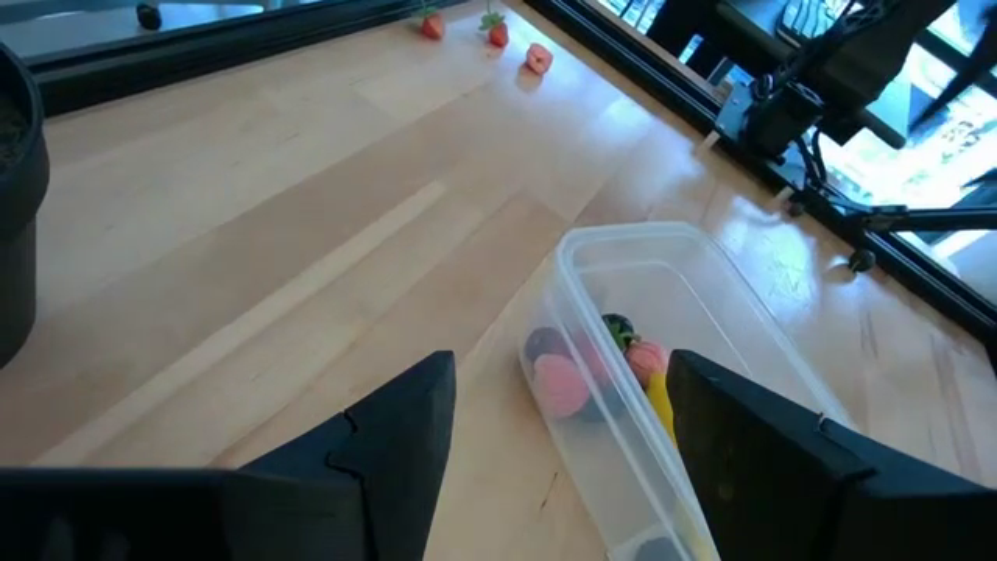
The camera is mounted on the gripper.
Input: The black plant pot at x=25, y=173 within 20 cm of the fingers' ends?
Output: yes
